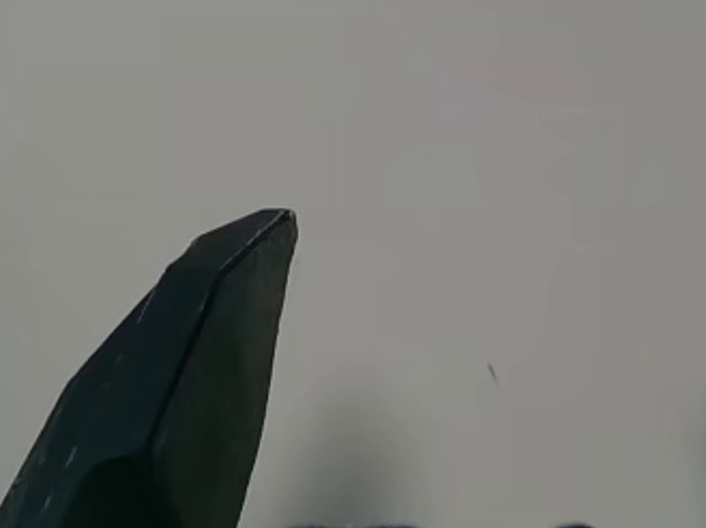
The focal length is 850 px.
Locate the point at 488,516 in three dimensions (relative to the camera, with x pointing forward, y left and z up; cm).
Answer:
(14.8, -2.4, -4.3)

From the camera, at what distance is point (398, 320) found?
6.80 inches

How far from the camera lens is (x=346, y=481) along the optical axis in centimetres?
15.1

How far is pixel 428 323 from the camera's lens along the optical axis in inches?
6.80

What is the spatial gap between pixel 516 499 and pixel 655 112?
0.120 m

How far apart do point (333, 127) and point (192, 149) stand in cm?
3.4

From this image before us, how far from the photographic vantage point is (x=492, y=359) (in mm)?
168

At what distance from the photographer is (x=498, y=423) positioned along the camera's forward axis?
0.160 metres

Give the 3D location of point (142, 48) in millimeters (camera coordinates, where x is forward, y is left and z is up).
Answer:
(219, 54, 56)

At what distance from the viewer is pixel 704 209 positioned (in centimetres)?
19.9

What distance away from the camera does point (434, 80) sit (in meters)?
0.220

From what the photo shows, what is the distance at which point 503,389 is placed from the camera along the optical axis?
0.164m

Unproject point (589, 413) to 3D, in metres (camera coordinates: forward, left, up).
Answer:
(0.163, -0.046, -0.029)

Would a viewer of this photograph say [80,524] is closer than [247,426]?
Yes

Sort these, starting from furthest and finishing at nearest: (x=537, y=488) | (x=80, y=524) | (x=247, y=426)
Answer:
(x=537, y=488), (x=247, y=426), (x=80, y=524)

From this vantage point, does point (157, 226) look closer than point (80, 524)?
No

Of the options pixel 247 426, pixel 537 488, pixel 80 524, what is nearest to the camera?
pixel 80 524

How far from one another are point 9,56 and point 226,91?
5.5cm

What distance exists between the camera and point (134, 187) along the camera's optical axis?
189mm

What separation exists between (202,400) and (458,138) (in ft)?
0.423

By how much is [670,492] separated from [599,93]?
0.113m

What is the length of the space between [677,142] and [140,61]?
0.462 feet

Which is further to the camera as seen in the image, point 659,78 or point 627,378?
point 659,78
